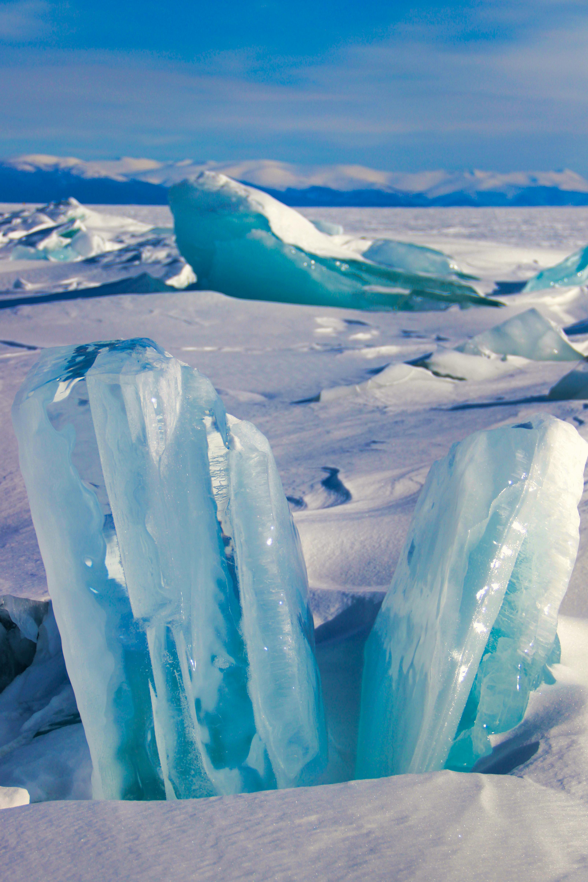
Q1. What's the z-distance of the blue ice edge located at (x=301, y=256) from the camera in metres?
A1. approximately 4.46 metres

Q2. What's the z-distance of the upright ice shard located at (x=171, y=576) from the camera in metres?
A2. approximately 1.44 metres

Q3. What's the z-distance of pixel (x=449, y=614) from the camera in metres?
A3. approximately 1.45 metres

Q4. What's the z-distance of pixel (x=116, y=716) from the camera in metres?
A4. approximately 1.46 metres

